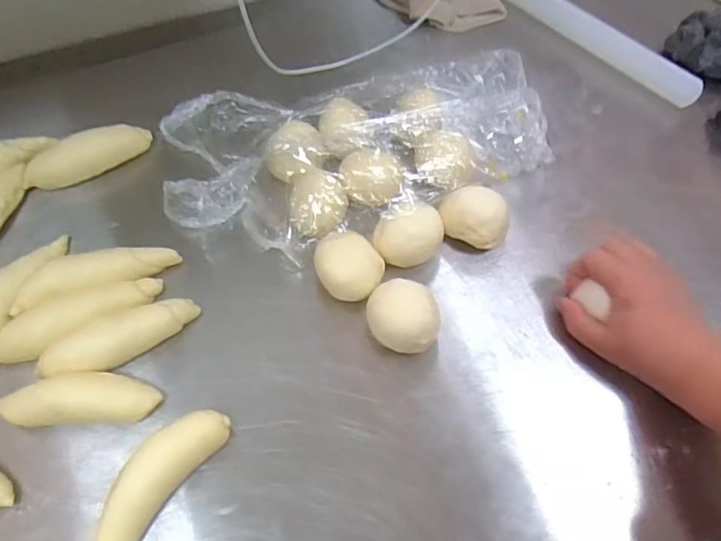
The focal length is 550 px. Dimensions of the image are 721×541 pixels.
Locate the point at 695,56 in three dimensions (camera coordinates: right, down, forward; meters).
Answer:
(0.372, -0.238, 0.612)

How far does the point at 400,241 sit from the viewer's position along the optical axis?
459 mm

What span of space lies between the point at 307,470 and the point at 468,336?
16.1 cm

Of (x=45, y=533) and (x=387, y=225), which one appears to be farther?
(x=387, y=225)

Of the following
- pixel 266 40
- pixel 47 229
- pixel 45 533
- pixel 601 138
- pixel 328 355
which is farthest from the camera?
pixel 266 40

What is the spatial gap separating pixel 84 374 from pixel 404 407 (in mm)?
234

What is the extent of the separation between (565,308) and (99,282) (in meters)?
0.38

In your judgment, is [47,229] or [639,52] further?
[639,52]

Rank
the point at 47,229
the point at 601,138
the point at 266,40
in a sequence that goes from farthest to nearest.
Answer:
the point at 266,40 > the point at 601,138 > the point at 47,229

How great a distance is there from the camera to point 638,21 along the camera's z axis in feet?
2.23

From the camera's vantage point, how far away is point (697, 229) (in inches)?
19.90

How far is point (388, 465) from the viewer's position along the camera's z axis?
1.283 feet

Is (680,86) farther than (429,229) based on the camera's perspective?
Yes

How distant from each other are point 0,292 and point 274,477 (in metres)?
0.26

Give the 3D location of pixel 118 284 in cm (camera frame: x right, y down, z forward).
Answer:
(-19.5, 1.1, 44.4)

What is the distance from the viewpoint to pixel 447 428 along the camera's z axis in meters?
0.40

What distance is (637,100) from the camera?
1.970ft

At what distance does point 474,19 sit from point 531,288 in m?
0.36

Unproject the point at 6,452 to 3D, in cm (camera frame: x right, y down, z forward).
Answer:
(-25.0, 12.8, 38.9)

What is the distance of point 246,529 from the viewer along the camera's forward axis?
1.226ft

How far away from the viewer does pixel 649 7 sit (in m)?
0.70

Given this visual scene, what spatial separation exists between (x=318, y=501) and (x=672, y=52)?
608 mm

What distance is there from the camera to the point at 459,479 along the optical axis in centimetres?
38.2
